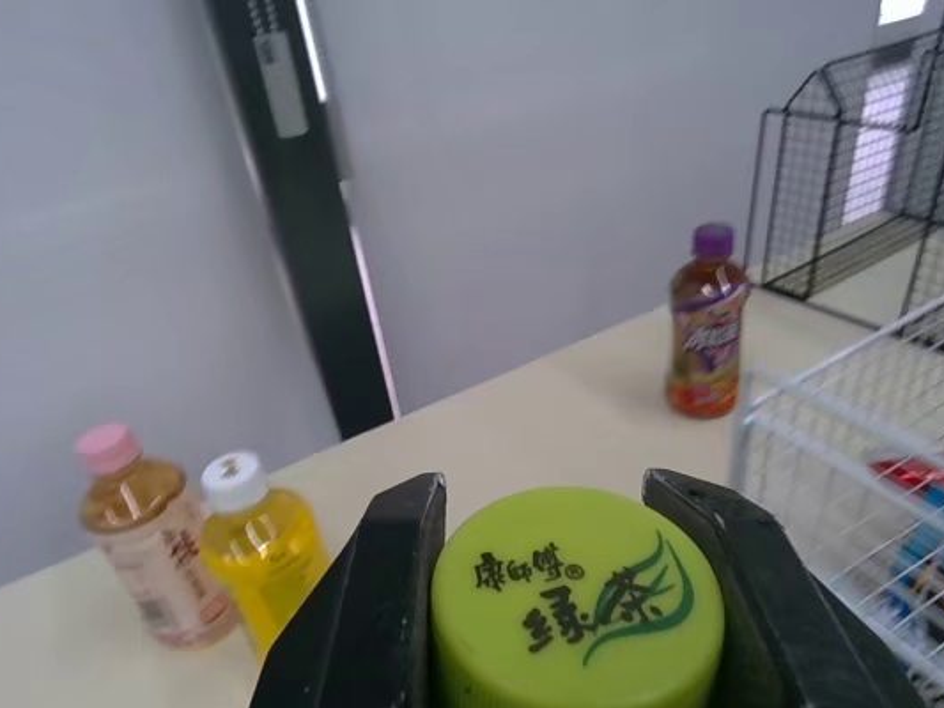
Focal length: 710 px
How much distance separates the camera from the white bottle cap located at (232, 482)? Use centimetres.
roughly 33.7 centimetres

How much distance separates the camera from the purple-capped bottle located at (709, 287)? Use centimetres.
roughly 51.6 centimetres

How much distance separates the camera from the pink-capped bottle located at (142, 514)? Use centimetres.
roughly 38.4 centimetres

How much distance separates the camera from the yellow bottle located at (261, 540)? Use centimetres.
roughly 35.2 centimetres

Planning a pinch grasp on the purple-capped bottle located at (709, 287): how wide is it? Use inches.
roughly 2.0 inches

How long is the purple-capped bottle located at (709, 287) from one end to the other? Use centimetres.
roughly 15.2 centimetres

